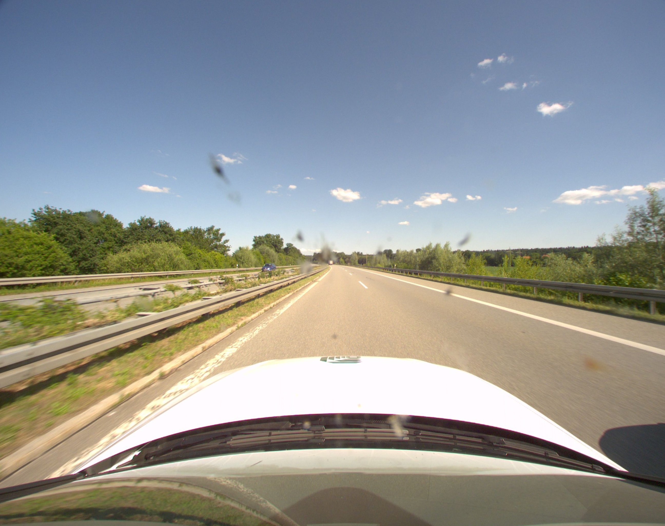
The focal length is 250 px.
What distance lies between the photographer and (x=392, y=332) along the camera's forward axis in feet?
18.1

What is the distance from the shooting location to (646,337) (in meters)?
4.80

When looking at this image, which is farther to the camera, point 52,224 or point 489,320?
point 52,224

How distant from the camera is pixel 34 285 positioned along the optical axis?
15777mm

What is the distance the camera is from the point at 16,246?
48.5 ft

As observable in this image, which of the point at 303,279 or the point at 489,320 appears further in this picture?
the point at 303,279

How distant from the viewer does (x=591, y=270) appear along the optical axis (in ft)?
42.9

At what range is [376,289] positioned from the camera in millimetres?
14681

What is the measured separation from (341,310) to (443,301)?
429cm

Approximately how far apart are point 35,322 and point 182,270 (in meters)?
28.9

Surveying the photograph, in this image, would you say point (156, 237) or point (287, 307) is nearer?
point (287, 307)

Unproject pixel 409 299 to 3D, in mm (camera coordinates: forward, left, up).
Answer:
(10445, -3048, -1562)

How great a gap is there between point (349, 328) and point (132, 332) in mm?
4042

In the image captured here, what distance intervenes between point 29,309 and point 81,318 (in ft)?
2.05

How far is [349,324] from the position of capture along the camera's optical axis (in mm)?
6171

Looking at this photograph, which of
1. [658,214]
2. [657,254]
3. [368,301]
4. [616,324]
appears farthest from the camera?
[657,254]

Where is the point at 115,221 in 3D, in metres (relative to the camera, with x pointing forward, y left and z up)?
(49.82, 44.35, 7.89)

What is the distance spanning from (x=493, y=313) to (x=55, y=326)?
9.17 m

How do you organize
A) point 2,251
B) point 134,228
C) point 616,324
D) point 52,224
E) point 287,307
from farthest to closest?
point 134,228 > point 52,224 > point 2,251 > point 287,307 > point 616,324

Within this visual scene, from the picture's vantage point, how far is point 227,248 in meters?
66.5

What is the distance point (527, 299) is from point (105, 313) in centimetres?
1247

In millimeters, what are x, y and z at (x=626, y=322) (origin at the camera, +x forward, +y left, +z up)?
(5956, -6931, -1437)

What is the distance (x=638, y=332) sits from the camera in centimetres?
514
